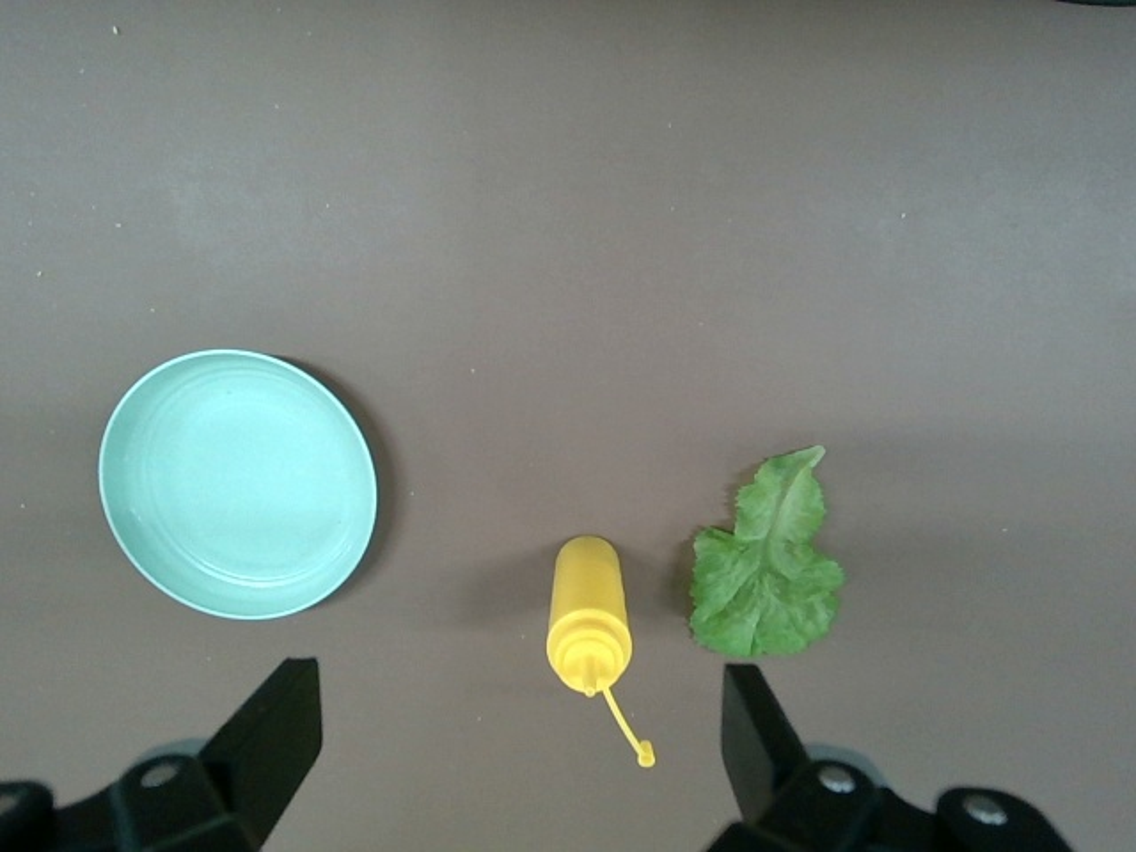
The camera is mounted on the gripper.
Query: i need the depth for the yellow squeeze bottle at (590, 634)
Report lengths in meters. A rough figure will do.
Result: 0.37 meters
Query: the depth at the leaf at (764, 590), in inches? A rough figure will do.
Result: 20 inches
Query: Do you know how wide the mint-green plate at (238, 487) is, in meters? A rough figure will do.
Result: 0.20 meters
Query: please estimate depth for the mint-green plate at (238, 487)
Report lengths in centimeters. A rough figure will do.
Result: 51 centimeters
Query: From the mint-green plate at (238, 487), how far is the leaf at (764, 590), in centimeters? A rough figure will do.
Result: 39 centimeters
